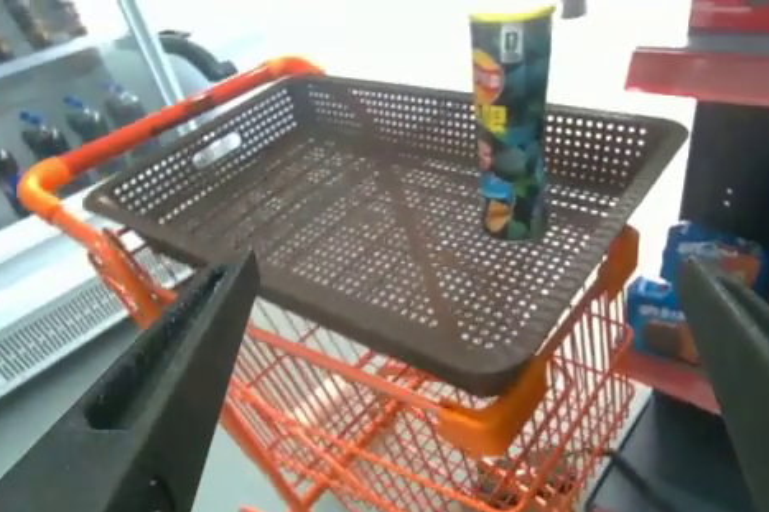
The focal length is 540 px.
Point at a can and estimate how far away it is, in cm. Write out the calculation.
Pixel: (511, 122)
Edge pixels: (478, 124), (544, 124)
Size in the image = 544 − 478 = 66 px
Physical size ≈ 5.4 cm
Depth = focal length × physical size / size in the image = 540 × 5.4 / 66 = 44.2 cm
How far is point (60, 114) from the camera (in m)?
1.394
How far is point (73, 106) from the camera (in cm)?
139.0
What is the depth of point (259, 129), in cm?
68.2
